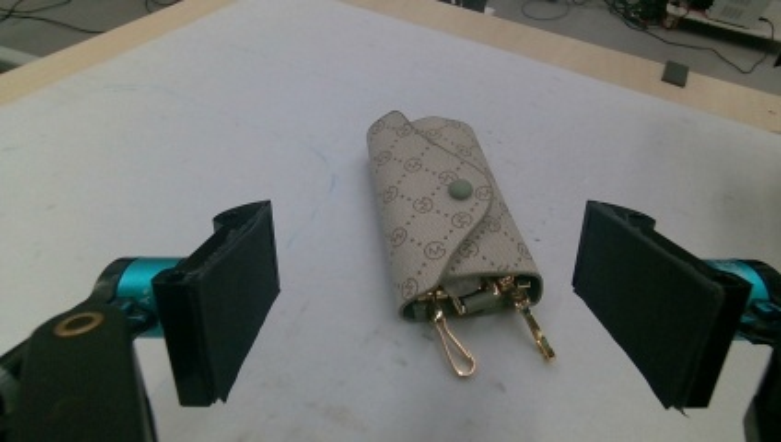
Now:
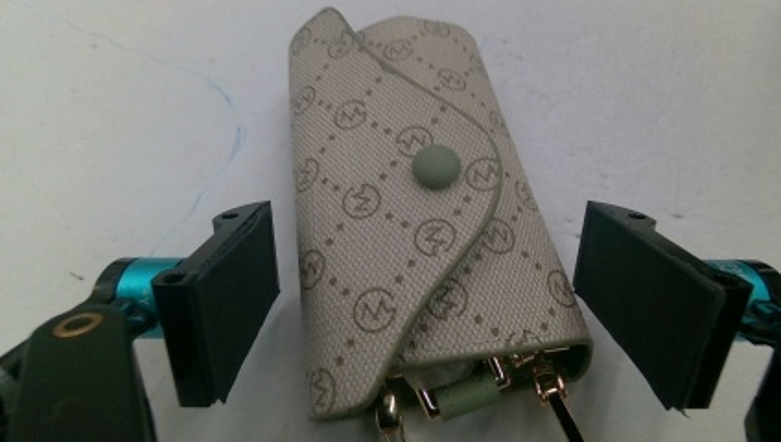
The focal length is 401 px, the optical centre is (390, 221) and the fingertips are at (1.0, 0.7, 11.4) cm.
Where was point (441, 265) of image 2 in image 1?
[465, 232]
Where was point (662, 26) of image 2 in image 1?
[586, 126]
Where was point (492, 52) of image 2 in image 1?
[483, 138]
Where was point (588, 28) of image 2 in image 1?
[541, 126]
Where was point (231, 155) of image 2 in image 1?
[330, 189]
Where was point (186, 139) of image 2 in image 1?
[302, 179]
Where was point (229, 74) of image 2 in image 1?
[322, 144]
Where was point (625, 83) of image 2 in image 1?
[563, 159]
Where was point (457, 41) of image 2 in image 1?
[464, 131]
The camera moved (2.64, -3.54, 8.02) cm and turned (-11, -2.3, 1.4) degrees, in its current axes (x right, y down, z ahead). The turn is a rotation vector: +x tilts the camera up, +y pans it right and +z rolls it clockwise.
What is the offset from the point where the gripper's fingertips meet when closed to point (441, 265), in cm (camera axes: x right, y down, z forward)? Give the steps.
Match in image 1: (465, 232)
Lens distortion: small
Without the rotation = (465, 232) rotated by (11, 2.3, -1.4) degrees = (482, 152)
Disparity in y = 152 - 265 = -113 px
Pixels from centre = 152 - 221 = -69 px
Depth = (focal length * move down - pixels from centre * move ahead) / disparity = (401 * (-3.54) - (-69) * 8.02) / (-113) = (-1419.54 - (-553.38)) / (-113) = -866.16 / (-113) = 7.7 cm
Right of the camera = (x - centre x) * depth / focal length = (441 - 390) * 7.7 / 401 = 1.0 cm
Down from the camera = (y - centre y) * depth / focal length = (265 - 221) * 7.7 / 401 = 0.8 cm
Offset = (right, down, depth) - fingertips = (1.0, 0.8, 7.7) - (1.0, 0.7, 11.4) = (0.0, 0.1, -3.7) cm
Would the fingertips close on that exact spot? maybe
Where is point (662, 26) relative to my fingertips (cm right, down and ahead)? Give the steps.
Match in image 1: (586, 126)
Lens distortion: small
Without the rotation = (586, 126) rotated by (11, 2.3, -1.4) degrees = (617, 31)
Disparity in x = 617 - 662 = -45 px
Pixels from centre = 617 - 390 = 227 px
Depth = (focal length * move right - pixels from centre * move ahead) / disparity = (401 * 2.64 - 227 * 8.02) / (-45) = (1058.64 - 1820.54) / (-45) = -761.9 / (-45) = 16.9 cm
Right of the camera: about 11.6 cm
Down from the camera: about -8.3 cm
Offset = (right, down, depth) - fingertips = (11.6, -8.3, 16.9) - (1.0, 0.7, 11.4) = (10.6, -9.0, 5.5) cm
Would the fingertips close on that exact spot? no
